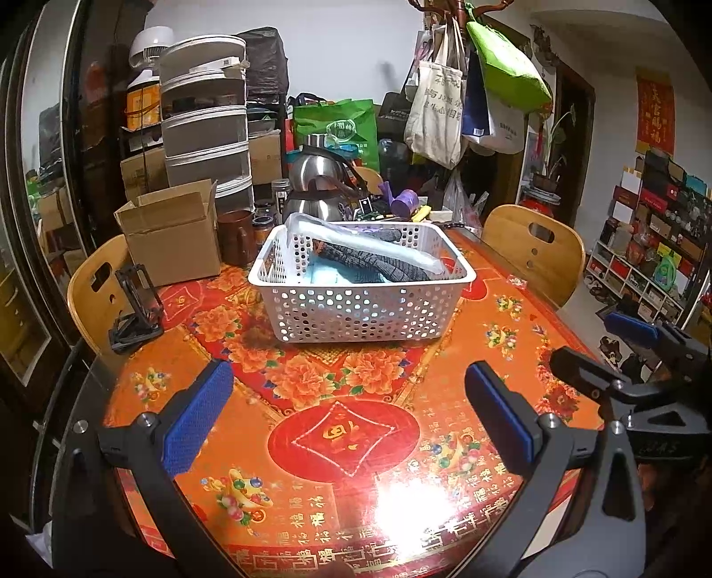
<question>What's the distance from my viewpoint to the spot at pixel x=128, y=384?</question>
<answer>0.304 m</answer>
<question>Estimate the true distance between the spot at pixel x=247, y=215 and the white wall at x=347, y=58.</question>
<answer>1.233 m</answer>
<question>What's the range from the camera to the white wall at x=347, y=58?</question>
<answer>1.155 m</answer>
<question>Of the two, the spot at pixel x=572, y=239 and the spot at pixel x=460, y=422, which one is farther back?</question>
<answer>the spot at pixel x=572, y=239</answer>
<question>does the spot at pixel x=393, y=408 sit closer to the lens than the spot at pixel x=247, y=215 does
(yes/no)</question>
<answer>yes</answer>
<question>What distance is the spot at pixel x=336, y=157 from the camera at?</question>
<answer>0.548 m</answer>
